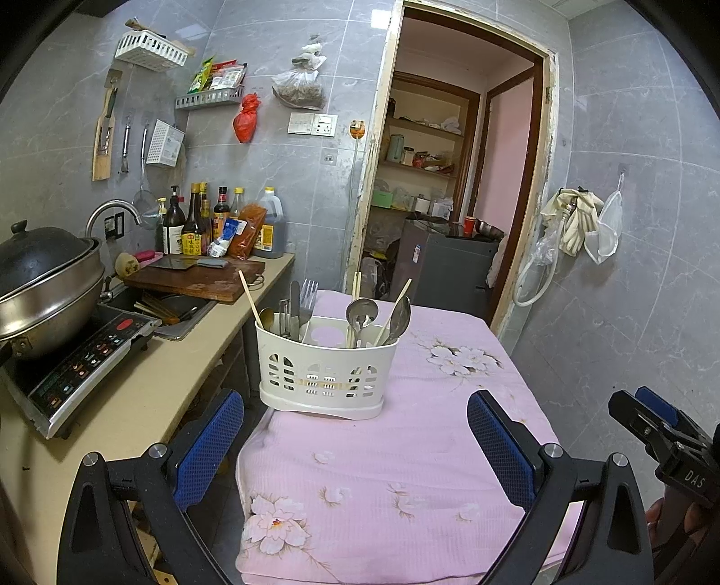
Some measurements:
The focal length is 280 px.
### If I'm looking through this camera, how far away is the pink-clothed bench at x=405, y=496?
0.252 metres

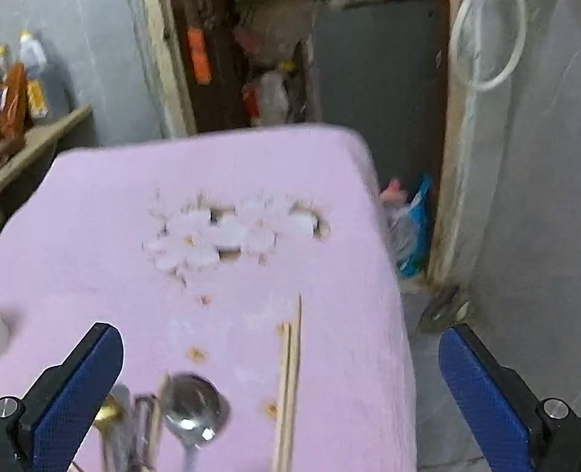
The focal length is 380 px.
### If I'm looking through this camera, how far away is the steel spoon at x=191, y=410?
0.208 metres

